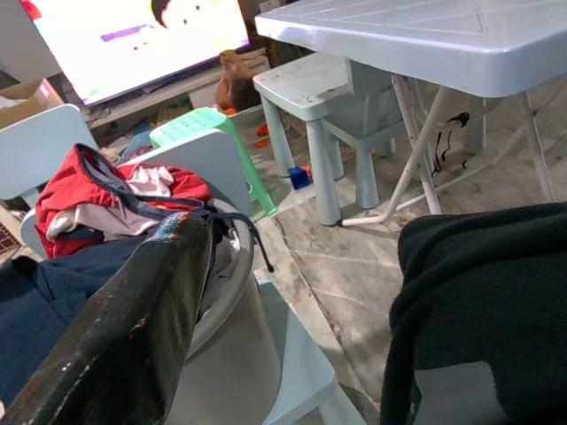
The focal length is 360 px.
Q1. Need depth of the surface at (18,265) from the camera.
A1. approximately 353 mm

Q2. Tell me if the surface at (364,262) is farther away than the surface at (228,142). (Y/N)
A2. Y

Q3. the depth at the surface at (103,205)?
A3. approximately 433 mm

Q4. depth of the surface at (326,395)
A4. approximately 596 mm

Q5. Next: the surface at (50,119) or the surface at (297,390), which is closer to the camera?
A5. the surface at (297,390)

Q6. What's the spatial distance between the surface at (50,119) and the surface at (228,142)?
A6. approximately 786 mm

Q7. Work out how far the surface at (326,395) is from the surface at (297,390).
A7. approximately 51 mm

